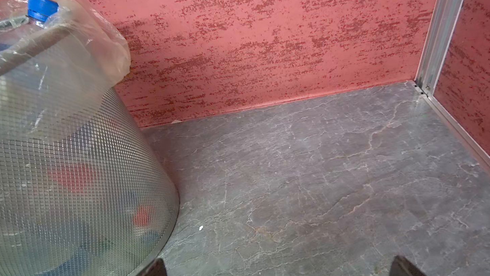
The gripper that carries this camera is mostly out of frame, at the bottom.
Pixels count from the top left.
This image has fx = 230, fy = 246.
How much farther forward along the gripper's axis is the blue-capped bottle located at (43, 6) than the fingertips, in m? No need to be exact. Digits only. 0.21
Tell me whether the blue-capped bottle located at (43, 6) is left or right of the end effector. left
